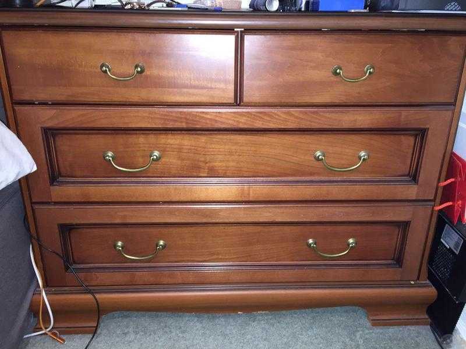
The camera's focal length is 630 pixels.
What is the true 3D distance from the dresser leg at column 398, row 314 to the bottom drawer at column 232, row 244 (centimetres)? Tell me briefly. Just about 52 centimeters.
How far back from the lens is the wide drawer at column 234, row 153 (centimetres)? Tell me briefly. Somewhere near 157 centimeters.
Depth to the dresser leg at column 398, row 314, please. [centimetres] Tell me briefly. I'd say 178 centimeters.
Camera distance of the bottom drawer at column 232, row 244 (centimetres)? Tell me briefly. I'd estimate 167 centimeters.
